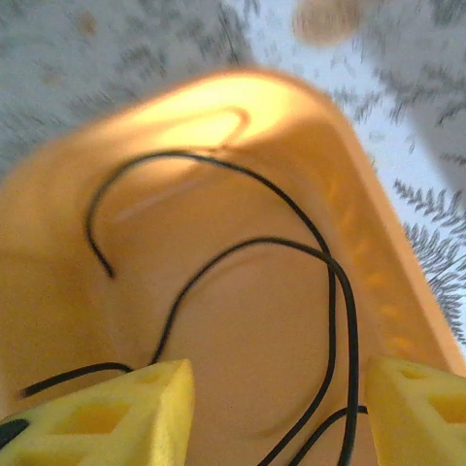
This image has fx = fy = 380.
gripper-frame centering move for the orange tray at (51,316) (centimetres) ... 10.5 left, 3.8 down
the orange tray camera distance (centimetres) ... 17.6
